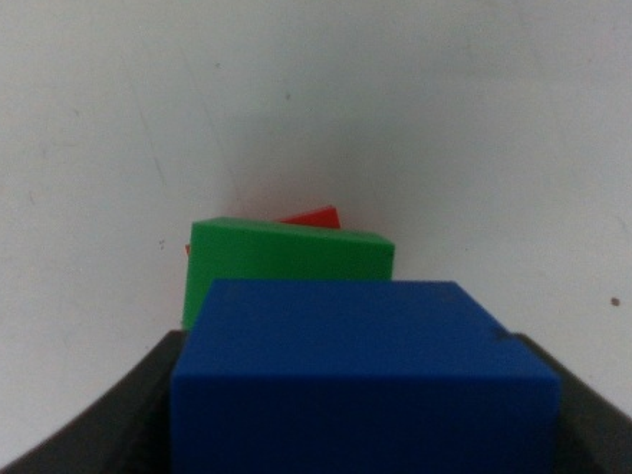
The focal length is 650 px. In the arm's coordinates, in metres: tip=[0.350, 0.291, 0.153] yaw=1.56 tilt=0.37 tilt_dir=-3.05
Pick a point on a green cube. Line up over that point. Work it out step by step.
Green cube: pixel (244, 249)
Where the gripper would land: (341, 387)
Error right in the image ≈ -0.027 m
Error up in the image ≈ 0.023 m
Image right, in the arm's axes = (cos(yaw), sin(yaw)) = (cos(1.56), sin(1.56)) = (0.011, 1.000)
Image up, in the arm's axes = (-sin(yaw), cos(yaw)) = (-1.000, 0.011)
Move = error right · image right + error up · image up = -0.027 · (0.011, 1.000) + 0.023 · (-1.000, 0.011) = (-0.023, -0.027) m
Target = tip + move = (0.350, 0.291) + (-0.023, -0.027) = (0.327, 0.264) m
Length of the move = √((-0.023)² + (-0.027)²) = 0.035 m
Lined up to begin with (within 0.02 m)? 0.035 ≥ 0.02, so no
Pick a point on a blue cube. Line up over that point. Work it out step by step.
Blue cube: pixel (344, 375)
Where the gripper would land: (341, 387)
Error right in the image ≈ 0.000 m
Error up in the image ≈ 0.003 m
Image right, in the arm's axes = (cos(yaw), sin(yaw)) = (cos(1.56), sin(1.56)) = (0.011, 1.000)
Image up, in the arm's axes = (-sin(yaw), cos(yaw)) = (-1.000, 0.011)
Move = error right · image right + error up · image up = 0.000 · (0.011, 1.000) + 0.003 · (-1.000, 0.011) = (-0.003, 0.000) m
Target = tip + move = (0.350, 0.291) + (-0.003, 0.000) = (0.347, 0.291) m
Length of the move = √((-0.003)² + 0.000²) = 0.003 m
Lined up to begin with (within 0.02 m)? 0.003 < 0.02, so yes
